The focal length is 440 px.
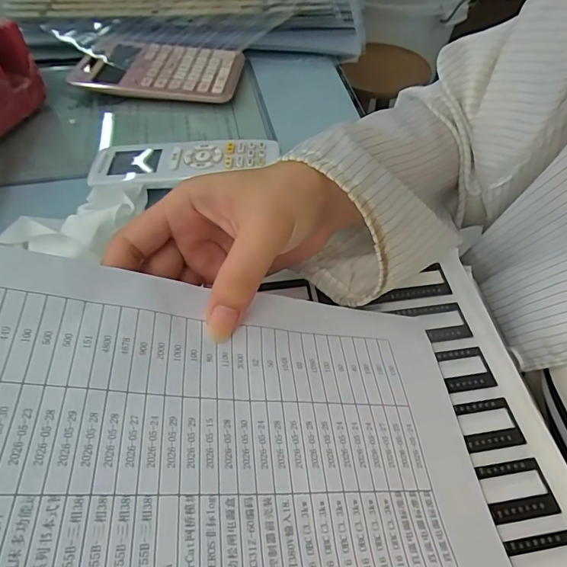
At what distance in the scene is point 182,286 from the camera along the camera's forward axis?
22.6 centimetres

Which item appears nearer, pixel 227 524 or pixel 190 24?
pixel 227 524

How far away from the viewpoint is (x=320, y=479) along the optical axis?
7.35 inches

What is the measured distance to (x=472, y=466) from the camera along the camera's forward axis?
0.714 feet

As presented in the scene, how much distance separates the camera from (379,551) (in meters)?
0.176

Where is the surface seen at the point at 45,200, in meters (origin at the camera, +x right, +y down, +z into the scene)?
(-0.224, -0.079, 0.414)

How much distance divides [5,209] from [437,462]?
0.424 m

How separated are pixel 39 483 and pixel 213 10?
1.954 feet

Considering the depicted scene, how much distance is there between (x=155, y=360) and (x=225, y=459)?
0.053 m

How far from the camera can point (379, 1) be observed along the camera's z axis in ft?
3.630

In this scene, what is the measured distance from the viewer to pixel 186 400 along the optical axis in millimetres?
190

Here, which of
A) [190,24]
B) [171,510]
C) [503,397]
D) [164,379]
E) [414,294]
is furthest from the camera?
[190,24]

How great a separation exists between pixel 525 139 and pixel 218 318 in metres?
0.214

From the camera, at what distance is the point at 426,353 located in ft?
0.842

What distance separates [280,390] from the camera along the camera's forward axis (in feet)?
0.687

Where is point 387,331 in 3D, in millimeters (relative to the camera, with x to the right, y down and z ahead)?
(61, 28, 256)

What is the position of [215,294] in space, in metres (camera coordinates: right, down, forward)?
(-0.033, 0.005, 0.210)

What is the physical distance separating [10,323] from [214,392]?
3.50 inches

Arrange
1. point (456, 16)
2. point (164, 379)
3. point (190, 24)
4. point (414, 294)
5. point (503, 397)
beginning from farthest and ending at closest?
point (456, 16), point (190, 24), point (414, 294), point (503, 397), point (164, 379)

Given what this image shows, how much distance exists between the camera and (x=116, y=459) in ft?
0.540

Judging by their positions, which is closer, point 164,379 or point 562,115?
point 164,379

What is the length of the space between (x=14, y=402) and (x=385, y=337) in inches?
7.20

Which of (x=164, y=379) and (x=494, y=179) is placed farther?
(x=494, y=179)
